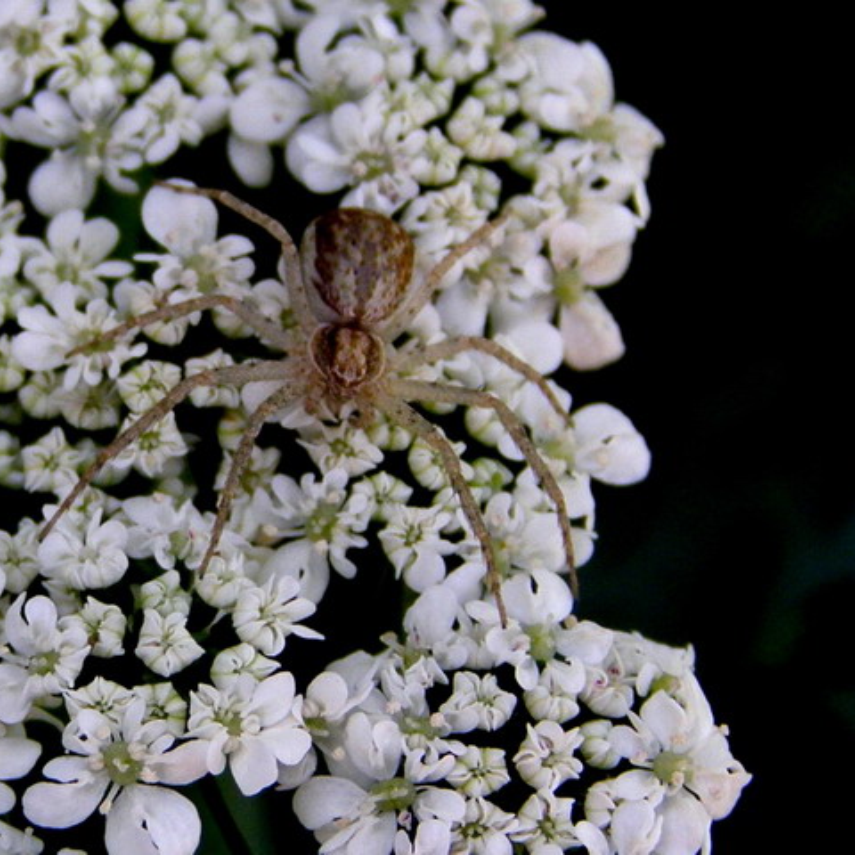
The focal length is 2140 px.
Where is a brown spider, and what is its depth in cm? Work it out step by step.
Location: (344, 353)
Edges: (77, 348), (569, 417)
Apparent span = sqrt((569 - 77)^2 + (417 - 348)^2) = 497 px
Physical span ≈ 1.5 cm
Distance from the camera = focal length * physical span / apparent span = 2140 * 1.5 / 497 = 6.5 cm
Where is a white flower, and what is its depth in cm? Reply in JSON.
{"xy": [683, 763], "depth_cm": 5.8}
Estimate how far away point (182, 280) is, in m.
0.06
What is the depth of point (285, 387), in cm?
6.3
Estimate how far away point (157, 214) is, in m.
0.06
